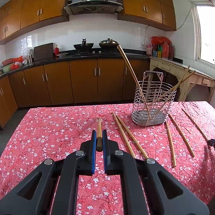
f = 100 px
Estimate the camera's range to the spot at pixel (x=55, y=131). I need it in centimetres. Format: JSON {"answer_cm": 27.7}
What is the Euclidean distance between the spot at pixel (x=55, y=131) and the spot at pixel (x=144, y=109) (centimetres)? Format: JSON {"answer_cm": 33.2}
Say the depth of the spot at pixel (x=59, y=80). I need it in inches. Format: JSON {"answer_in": 48.4}
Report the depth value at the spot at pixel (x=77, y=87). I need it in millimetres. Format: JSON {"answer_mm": 1345}
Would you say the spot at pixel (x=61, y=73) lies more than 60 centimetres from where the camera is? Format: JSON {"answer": true}
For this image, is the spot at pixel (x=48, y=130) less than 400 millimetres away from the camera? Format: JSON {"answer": true}
